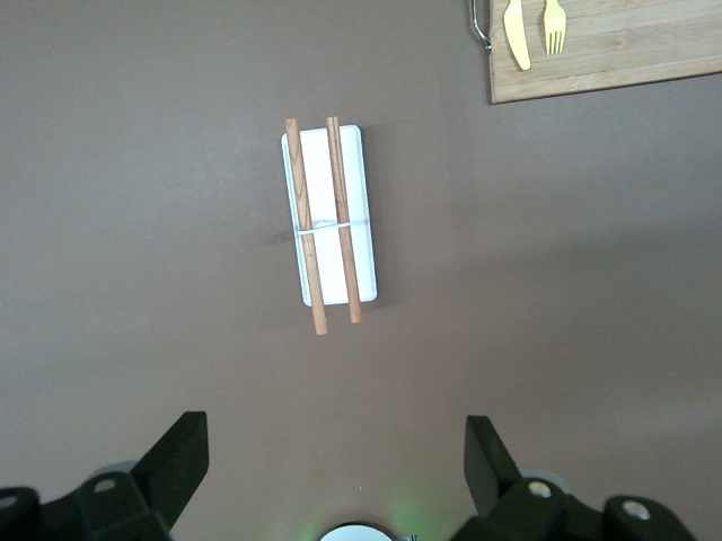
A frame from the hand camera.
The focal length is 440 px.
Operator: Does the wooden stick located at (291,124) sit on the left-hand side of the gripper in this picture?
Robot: Yes.
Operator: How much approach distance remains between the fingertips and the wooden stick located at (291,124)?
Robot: I'd say 31.6 centimeters.
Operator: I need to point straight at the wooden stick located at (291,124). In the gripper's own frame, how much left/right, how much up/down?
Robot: You'd move 6.7 centimeters to the left and 19.5 centimeters up.
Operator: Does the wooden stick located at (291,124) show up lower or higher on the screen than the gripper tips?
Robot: The wooden stick located at (291,124) is higher in the frame.
